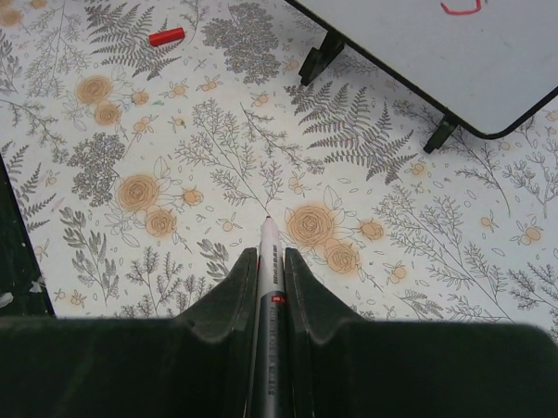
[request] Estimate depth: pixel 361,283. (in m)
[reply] The estimated depth of pixel 361,283 from the camera is 0.317 meters.
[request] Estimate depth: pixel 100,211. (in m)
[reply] The estimated depth of pixel 100,211 from the camera is 0.349 meters.
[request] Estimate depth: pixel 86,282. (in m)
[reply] The estimated depth of pixel 86,282 from the camera is 0.322 meters.
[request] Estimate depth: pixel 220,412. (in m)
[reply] The estimated depth of pixel 220,412 from the camera is 0.062 meters.
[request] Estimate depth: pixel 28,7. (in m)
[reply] The estimated depth of pixel 28,7 from the camera is 0.461 meters.
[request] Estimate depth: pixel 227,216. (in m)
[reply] The estimated depth of pixel 227,216 from the camera is 0.344 meters.
